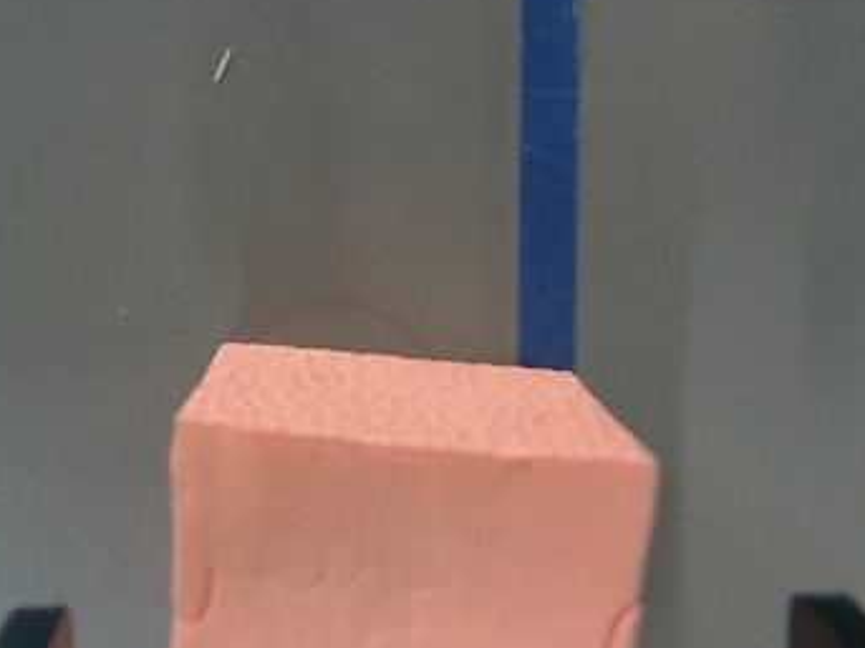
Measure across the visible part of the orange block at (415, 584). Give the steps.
Physical size ≈ 5.7 cm
Edges: (175, 575), (639, 593)
Size in pixels = √((639 - 175)² + (593 - 575)²) = 464 px
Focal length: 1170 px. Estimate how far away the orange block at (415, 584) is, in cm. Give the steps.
Depth = focal length × physical size / size in pixels = 1170 × 5.7 / 464 = 14.4 cm
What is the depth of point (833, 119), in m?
0.198
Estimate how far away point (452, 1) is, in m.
0.197
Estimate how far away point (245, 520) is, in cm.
14.3
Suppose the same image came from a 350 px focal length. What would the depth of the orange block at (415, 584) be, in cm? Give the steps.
Depth = focal length × physical size / size in pixels = 350 × 5.7 / 464 = 4.3 cm
